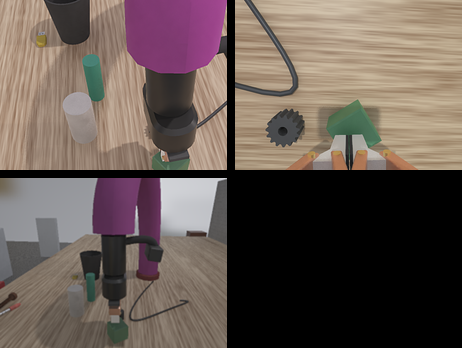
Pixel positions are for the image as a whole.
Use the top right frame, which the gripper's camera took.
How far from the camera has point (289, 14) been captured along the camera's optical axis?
0.161 m

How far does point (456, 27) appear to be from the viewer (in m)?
0.168

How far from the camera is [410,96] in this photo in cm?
17.6

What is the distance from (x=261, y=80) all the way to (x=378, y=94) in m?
0.111

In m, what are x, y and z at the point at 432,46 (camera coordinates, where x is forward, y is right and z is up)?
(0.170, 0.079, 0.036)

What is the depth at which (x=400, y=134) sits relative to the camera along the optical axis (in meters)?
0.181

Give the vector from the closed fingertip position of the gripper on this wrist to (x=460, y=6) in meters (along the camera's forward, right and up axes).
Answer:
(0.027, 0.102, 0.118)

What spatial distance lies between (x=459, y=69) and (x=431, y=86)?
1.21 inches

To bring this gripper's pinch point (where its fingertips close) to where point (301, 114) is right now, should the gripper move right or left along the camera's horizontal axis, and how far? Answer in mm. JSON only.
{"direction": "left", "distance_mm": 46}

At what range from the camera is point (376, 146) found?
0.596 ft

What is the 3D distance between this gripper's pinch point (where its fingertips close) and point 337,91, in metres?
0.053

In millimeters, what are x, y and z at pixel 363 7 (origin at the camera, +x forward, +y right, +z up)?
(162, 14, 70)

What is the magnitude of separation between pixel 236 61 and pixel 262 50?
2.5 centimetres

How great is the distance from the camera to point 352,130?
0.144m

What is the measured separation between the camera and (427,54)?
17.1cm

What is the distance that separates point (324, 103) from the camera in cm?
17.3

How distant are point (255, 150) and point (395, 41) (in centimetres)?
17.1

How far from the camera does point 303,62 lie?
16.7 cm

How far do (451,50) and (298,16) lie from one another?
0.145 metres

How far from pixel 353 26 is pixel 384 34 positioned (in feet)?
0.097

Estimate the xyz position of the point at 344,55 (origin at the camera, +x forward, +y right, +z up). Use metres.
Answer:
(0.168, -0.003, 0.027)
